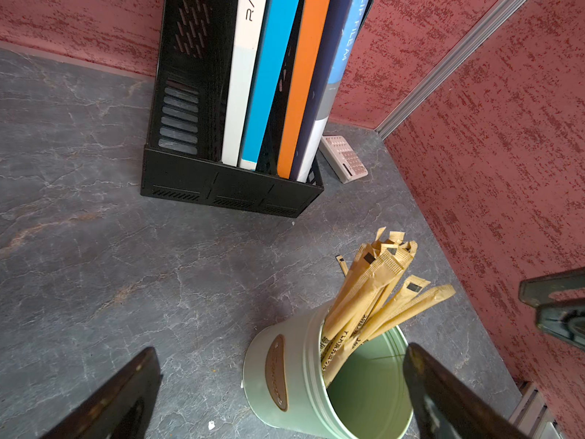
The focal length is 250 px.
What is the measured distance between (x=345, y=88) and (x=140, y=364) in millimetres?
688

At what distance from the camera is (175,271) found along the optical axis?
0.305 m

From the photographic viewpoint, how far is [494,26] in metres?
0.618

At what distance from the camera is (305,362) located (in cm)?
19.1

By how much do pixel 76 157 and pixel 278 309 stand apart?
0.328m

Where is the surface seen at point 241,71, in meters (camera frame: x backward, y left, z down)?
(-0.226, 0.048, -0.129)

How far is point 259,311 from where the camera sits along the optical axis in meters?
0.339

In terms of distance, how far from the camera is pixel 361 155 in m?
0.689

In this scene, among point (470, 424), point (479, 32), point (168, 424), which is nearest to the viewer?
point (470, 424)

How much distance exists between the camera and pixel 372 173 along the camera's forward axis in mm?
677

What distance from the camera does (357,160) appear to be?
0.634m

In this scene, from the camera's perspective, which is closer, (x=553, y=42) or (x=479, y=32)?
(x=553, y=42)

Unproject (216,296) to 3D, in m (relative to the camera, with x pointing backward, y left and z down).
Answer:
(-0.317, 0.100, 0.094)

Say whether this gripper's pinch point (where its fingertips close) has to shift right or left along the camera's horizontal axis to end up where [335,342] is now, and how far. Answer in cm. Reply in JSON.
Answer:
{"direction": "right", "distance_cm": 3.7}

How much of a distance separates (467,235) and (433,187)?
0.506ft

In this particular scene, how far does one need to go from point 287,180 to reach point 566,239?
625 millimetres

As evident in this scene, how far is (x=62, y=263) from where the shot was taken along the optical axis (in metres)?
0.249

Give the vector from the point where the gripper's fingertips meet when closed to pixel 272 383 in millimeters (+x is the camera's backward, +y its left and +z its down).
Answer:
(-133, 14, 93)

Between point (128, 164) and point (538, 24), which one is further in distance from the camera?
point (538, 24)

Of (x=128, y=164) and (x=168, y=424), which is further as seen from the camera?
(x=128, y=164)

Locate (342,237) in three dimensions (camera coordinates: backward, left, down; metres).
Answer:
(-0.495, -0.098, 0.034)

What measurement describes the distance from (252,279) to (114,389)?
28.6cm

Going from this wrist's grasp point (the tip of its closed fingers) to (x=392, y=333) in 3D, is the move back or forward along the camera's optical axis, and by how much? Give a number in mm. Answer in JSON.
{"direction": "forward", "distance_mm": 145}

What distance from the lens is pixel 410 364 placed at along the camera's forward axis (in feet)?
0.306

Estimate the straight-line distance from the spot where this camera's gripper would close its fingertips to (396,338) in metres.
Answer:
0.185

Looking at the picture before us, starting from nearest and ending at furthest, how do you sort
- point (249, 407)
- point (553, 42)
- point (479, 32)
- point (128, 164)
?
point (249, 407), point (128, 164), point (553, 42), point (479, 32)

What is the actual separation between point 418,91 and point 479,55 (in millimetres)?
148
